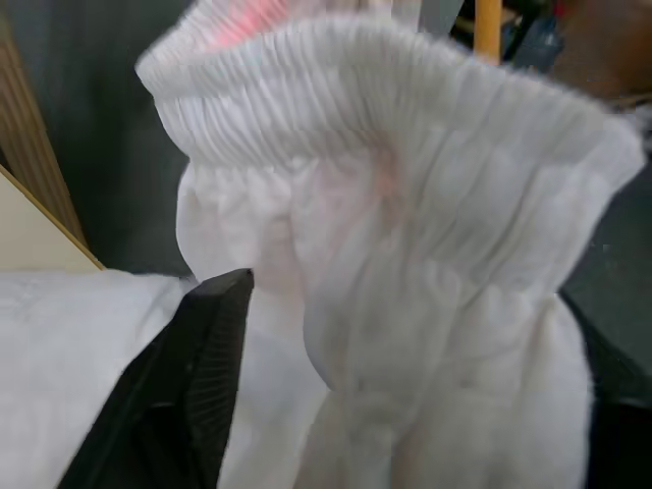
distance camera to the surface at (x=447, y=366) (centimetres) = 6.2
point-to-point distance the surface at (x=447, y=366)–the surface at (x=383, y=132) (centimetres) = 4.4
camera depth of the surface at (x=71, y=251) (centimetres) = 28.4
measured depth of the surface at (x=187, y=397) (centimetres) = 6.2
farther from camera (the surface at (x=234, y=175) vs the surface at (x=403, y=85)) = surface at (x=234, y=175)
the surface at (x=383, y=132) distance to camera (centimetres) = 7.8
